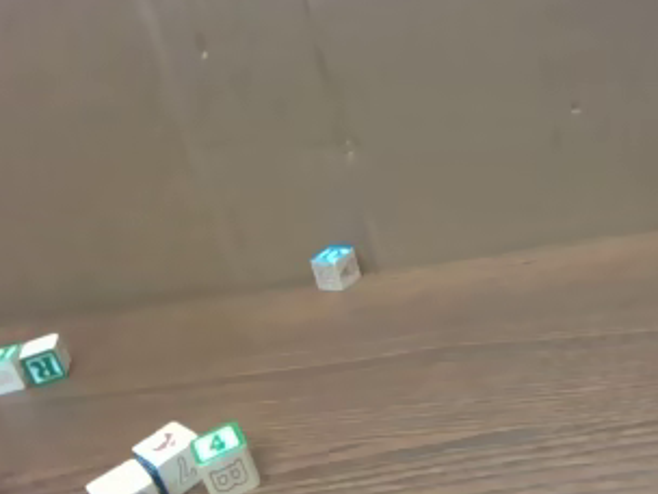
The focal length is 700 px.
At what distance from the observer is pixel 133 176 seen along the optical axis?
2.257 ft

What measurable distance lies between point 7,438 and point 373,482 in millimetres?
315

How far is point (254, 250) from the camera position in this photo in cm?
68.3

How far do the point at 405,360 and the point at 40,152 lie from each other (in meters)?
0.43

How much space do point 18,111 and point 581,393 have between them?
569 millimetres

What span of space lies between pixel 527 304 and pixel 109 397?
1.093 feet

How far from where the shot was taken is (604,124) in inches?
21.69

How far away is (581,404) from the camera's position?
389 mm

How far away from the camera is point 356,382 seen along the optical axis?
48.1 centimetres

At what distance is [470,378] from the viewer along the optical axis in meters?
0.45

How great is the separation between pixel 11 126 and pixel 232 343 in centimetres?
31.3

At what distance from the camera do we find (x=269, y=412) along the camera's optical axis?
18.75 inches

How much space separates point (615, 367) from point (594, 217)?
0.664 ft

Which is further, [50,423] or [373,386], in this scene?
[50,423]

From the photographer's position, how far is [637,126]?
545 mm

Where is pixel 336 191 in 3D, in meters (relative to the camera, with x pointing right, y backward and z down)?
(0.009, -0.636, -0.048)

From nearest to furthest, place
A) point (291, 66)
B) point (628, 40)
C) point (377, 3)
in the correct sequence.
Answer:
point (628, 40) < point (377, 3) < point (291, 66)

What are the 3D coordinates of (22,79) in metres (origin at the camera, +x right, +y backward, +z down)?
(-0.277, -0.679, -0.151)

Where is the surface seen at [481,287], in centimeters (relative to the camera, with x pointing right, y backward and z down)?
(12.5, -56.2, 3.3)

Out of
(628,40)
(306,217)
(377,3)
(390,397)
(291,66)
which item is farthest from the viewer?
(306,217)

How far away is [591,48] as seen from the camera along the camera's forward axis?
532 millimetres

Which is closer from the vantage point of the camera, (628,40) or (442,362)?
(442,362)

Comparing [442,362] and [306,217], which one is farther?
[306,217]
